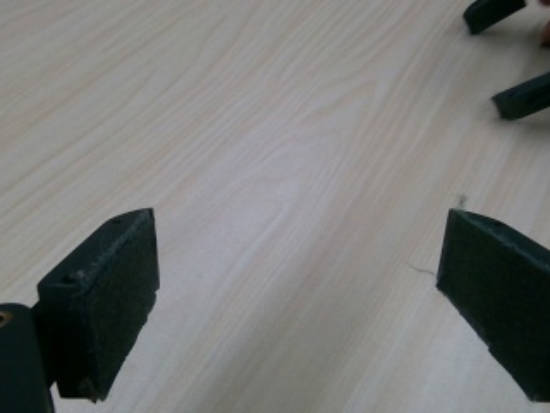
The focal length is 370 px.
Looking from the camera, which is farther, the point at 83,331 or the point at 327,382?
the point at 327,382

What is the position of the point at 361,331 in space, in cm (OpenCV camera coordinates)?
(4.3, 6.2, 18.6)

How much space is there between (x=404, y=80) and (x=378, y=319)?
18.0 cm

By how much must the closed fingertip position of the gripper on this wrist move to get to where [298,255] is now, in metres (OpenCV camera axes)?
(0.006, 0.019, 0.092)

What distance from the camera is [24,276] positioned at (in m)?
0.195

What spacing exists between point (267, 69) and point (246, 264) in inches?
6.10

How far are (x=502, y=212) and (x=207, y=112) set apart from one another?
197 mm

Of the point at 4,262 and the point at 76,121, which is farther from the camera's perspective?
the point at 76,121

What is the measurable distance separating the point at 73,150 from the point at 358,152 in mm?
185

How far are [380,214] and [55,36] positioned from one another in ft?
0.942

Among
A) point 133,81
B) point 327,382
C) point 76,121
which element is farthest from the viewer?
point 133,81

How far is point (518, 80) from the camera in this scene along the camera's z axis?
28.1 cm

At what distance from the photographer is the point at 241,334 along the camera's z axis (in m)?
0.184

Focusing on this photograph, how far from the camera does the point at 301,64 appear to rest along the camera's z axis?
0.283 meters

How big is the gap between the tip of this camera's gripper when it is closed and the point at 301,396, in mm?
98

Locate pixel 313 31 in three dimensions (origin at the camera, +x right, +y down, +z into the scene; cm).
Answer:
(3.1, -14.2, 30.4)

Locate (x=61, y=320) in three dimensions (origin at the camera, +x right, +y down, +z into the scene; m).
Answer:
(-0.037, 0.020, 0.062)

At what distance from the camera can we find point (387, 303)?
0.635ft

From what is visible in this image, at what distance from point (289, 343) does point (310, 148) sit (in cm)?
12.2

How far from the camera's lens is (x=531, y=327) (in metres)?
0.070

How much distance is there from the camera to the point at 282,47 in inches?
11.56

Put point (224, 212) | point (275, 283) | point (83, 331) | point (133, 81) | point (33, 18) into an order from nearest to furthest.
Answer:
1. point (83, 331)
2. point (275, 283)
3. point (224, 212)
4. point (133, 81)
5. point (33, 18)

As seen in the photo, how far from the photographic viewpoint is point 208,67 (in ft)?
0.918

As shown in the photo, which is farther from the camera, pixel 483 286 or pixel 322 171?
pixel 322 171

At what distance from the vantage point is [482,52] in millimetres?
295

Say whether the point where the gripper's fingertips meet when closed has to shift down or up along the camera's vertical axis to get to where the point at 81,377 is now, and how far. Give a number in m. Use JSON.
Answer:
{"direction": "down", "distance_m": 0.023}

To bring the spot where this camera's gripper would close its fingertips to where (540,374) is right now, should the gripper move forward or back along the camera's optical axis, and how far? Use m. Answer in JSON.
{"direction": "back", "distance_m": 0.046}
